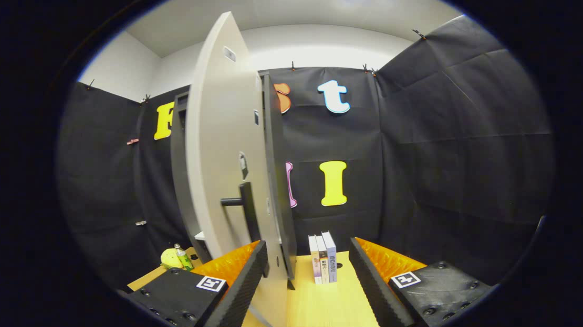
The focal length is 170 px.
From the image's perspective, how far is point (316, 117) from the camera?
0.958 meters

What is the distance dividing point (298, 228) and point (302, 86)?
0.984 meters

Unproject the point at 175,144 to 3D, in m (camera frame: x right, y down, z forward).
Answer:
(-0.435, -0.085, 0.535)

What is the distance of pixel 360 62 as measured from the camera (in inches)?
39.12

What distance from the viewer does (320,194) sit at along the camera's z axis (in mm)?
931

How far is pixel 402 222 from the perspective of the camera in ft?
2.578

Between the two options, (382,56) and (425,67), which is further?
(382,56)

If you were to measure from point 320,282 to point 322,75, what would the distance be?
1.321m

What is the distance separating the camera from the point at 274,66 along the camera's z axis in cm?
102.7

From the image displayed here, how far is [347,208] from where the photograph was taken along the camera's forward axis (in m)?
0.923

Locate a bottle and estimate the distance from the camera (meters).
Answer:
(182, 257), 0.613 meters

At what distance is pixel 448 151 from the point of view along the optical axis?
1.739ft

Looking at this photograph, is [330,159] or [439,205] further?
[330,159]

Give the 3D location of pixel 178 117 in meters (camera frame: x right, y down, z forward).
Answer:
(-0.447, -0.208, 0.546)

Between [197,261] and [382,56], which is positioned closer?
[197,261]

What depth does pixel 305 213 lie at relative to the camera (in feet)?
3.041

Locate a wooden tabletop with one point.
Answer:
(314, 309)

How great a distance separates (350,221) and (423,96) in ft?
2.996

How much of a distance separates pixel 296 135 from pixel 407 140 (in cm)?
62.3
